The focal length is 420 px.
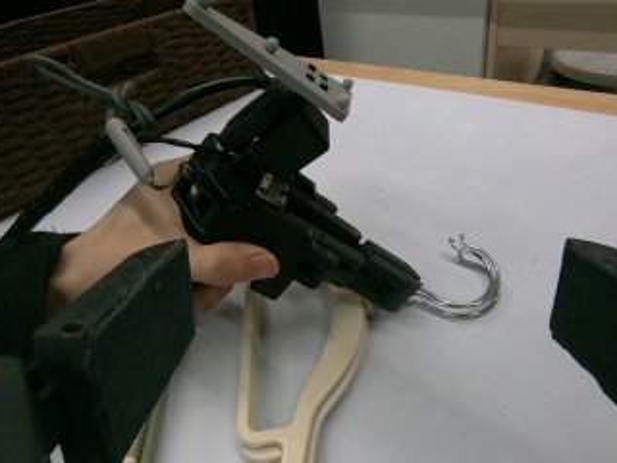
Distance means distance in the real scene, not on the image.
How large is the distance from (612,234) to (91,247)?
308mm

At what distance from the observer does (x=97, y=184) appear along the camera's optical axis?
1.454 ft

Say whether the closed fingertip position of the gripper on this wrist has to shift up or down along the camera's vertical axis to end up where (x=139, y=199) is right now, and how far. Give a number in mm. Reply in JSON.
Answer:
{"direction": "up", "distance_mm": 22}

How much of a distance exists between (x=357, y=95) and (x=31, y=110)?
1.108 feet

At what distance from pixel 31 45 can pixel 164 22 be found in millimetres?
266

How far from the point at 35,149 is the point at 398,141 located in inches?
13.69

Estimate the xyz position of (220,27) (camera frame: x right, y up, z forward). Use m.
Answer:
(-0.035, 0.081, 0.168)

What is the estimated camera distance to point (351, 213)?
0.329m

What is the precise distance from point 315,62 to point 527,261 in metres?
0.512

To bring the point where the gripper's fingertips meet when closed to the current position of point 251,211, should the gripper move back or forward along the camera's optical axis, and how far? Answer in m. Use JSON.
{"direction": "forward", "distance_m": 0.079}

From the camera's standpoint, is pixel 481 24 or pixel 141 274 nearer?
pixel 141 274

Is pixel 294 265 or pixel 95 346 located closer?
pixel 95 346

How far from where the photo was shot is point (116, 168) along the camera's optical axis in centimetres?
46.2

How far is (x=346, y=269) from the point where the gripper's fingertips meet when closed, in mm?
106

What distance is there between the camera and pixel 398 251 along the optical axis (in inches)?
11.23

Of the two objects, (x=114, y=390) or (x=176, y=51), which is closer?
(x=114, y=390)

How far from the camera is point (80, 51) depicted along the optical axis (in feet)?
1.357

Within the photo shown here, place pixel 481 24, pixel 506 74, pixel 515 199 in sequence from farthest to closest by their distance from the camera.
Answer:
pixel 506 74 → pixel 481 24 → pixel 515 199

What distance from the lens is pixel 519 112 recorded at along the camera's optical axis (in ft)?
1.317

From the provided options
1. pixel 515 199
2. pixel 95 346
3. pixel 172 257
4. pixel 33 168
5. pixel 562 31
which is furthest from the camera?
pixel 562 31

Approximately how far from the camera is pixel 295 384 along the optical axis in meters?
0.221

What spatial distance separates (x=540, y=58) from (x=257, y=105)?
6.665ft

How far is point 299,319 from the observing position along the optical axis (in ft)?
0.837

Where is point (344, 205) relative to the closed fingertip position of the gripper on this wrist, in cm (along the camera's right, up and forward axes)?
(1.3, 2.7, 22.7)

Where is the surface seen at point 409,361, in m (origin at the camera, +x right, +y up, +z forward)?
(0.054, -0.069, 0.219)

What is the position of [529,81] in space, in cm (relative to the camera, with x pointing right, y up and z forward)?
(96.0, 64.9, 175.3)

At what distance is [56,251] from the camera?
218mm
